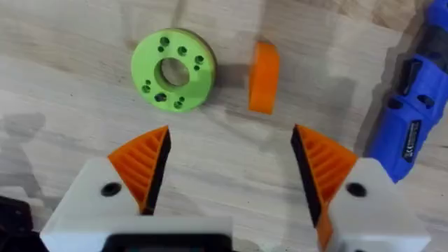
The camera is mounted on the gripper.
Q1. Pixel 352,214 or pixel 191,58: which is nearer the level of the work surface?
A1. pixel 191,58

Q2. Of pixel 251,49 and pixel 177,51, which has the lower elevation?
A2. pixel 251,49

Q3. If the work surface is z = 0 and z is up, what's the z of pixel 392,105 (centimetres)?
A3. 2.7 centimetres

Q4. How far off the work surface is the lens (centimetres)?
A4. 27.7 centimetres

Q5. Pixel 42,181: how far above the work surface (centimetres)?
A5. 0.0 centimetres

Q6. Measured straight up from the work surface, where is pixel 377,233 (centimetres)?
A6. 22.7 centimetres

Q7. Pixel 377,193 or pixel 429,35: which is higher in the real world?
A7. pixel 377,193

